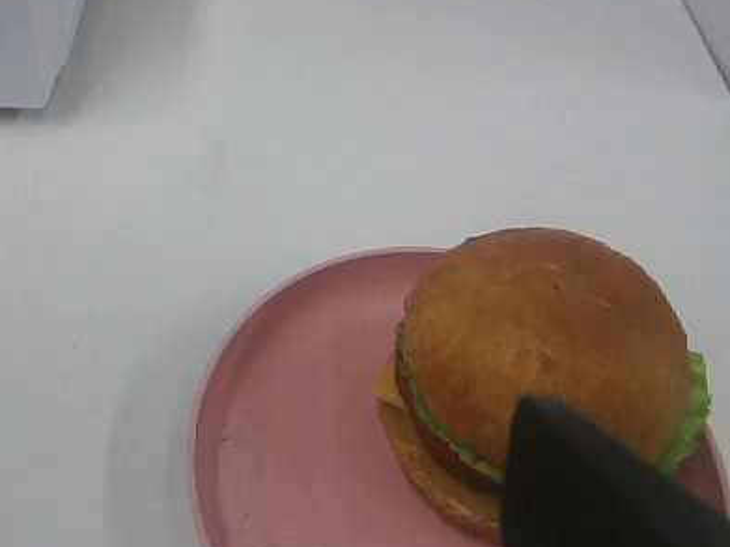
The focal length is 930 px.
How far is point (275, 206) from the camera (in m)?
0.486
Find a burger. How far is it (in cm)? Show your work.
Location: (521, 310)
Edges: (383, 426), (677, 316)
Size in the image = √((677 - 383)² + (426 - 316)²) = 314 px
Physical size ≈ 11.5 cm
Depth = focal length × physical size / size in the image = 930 × 11.5 / 314 = 34.1 cm
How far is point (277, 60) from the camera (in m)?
0.573
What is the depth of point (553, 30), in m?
0.590
